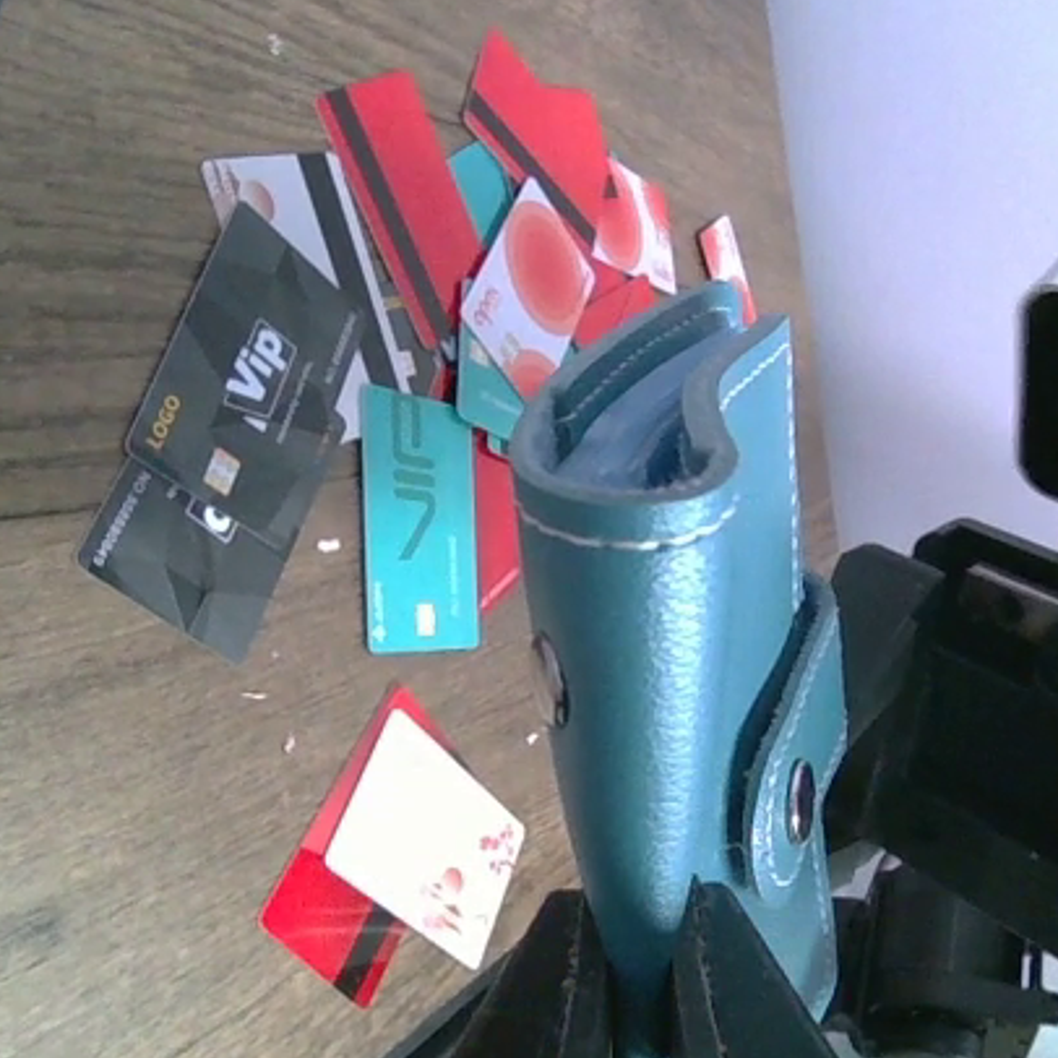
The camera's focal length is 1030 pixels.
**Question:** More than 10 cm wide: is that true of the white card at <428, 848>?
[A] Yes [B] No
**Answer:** B

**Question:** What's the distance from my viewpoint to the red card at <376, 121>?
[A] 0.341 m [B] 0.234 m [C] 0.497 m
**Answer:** A

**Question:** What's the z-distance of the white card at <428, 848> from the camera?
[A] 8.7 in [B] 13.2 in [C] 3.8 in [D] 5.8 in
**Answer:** B

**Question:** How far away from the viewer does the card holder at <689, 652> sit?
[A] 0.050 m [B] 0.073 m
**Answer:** B

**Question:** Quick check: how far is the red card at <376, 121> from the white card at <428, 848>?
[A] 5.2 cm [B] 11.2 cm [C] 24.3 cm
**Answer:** C

